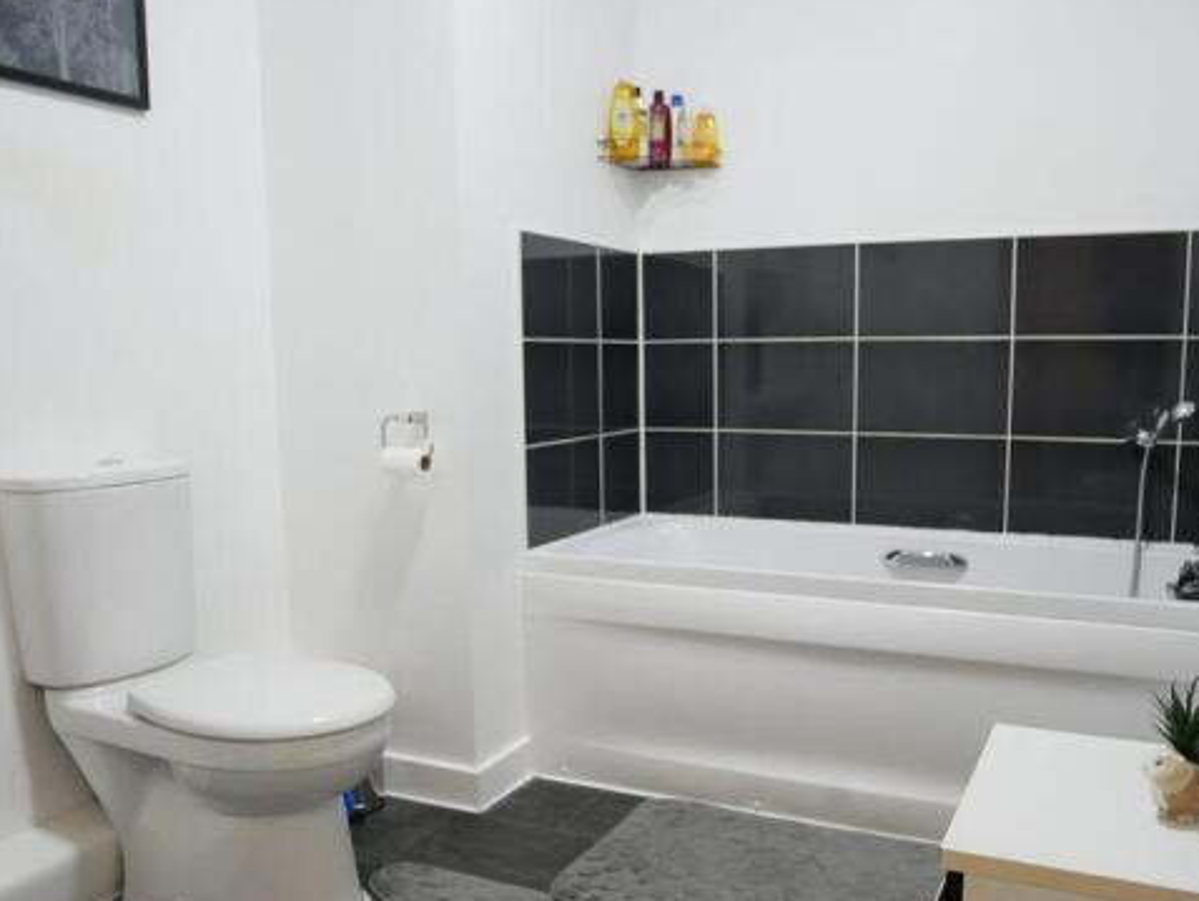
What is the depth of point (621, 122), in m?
2.825
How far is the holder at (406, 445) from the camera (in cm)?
239.2
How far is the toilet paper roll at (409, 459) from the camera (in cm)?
235.9
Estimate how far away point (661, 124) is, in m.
2.966
